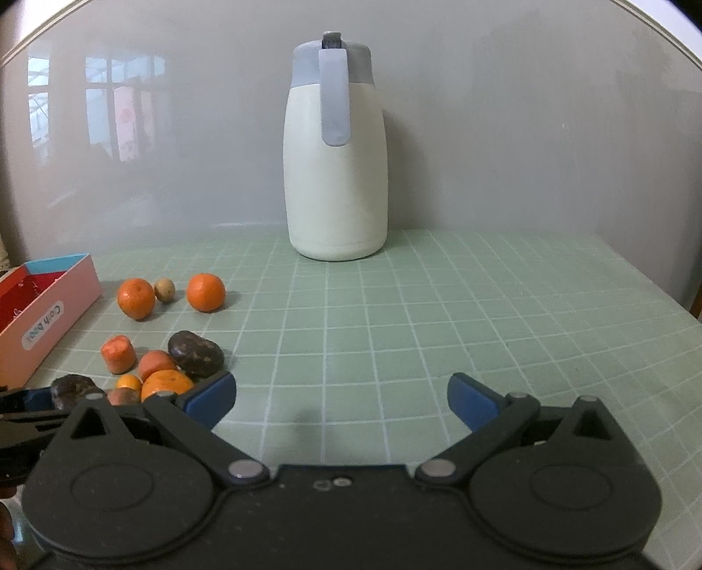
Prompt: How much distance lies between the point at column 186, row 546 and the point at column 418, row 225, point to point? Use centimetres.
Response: 50.4 cm

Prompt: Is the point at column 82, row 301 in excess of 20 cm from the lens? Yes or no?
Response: Yes

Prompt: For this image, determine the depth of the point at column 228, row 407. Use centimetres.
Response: 11.9 cm

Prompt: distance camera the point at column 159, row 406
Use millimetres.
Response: 76 mm

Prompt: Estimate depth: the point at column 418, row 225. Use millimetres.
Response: 494 mm

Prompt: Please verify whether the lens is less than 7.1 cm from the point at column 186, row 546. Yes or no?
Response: Yes

